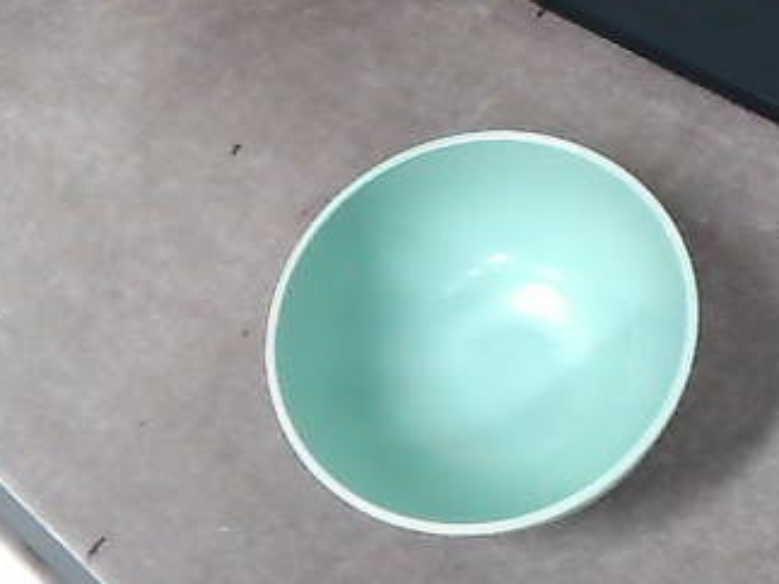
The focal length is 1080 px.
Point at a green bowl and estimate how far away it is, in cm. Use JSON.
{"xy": [483, 314], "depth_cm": 35.6}
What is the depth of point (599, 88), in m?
0.374
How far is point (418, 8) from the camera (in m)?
0.410
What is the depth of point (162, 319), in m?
0.402
